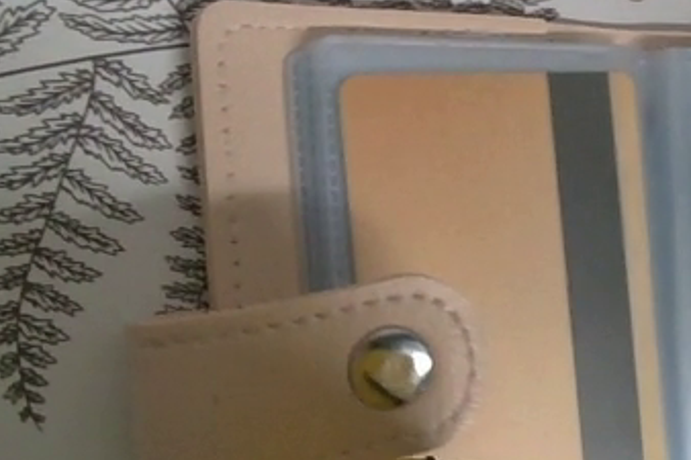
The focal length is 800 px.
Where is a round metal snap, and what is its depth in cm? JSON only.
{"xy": [393, 362], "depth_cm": 9.1}
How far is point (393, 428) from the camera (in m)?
0.093
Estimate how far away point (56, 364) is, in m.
0.098
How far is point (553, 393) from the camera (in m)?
0.125
